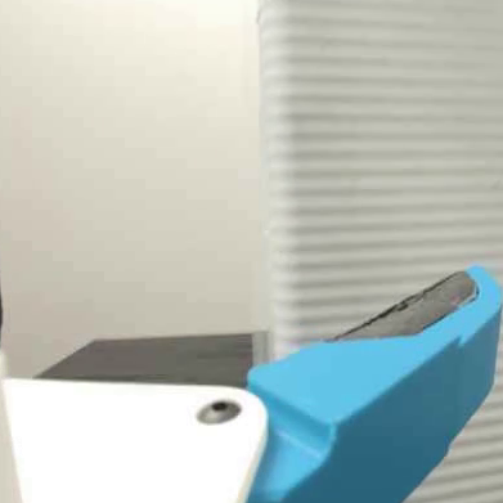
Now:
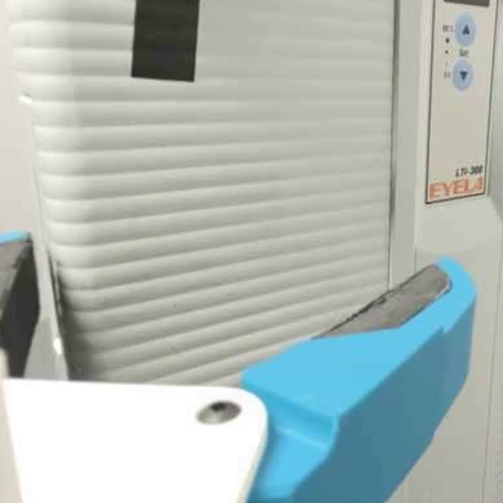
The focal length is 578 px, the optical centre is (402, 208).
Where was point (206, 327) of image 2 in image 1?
[377, 172]
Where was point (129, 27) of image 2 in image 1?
out of view
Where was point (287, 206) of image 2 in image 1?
[452, 66]
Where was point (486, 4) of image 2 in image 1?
out of view
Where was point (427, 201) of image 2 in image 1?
out of view
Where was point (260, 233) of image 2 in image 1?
[427, 89]
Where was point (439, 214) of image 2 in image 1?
out of view
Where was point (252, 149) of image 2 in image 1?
[421, 9]
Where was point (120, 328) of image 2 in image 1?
[306, 157]
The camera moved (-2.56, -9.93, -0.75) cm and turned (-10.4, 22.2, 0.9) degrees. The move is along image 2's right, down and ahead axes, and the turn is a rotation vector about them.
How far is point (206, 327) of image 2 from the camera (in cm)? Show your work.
In image 1: (377, 172)
Lens distortion: small
Corrected for the turn = (377, 172) rotated by (10.4, -22.2, -0.9) degrees = (130, 56)
Disparity in y = 56 - 327 = -271 px
Pixels from centre = 56 - 208 = -152 px
Depth = (focal length · move down - pixels from centre · move ahead) / disparity = (578 · (-9.93) - (-152) · (-0.75)) / (-271) = (-5739.54 - 114) / (-271) = -5853.54 / (-271) = 21.6 cm
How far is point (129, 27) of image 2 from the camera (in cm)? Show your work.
In image 1: out of view, so can't triangulate
Depth ≈ 17.8 cm
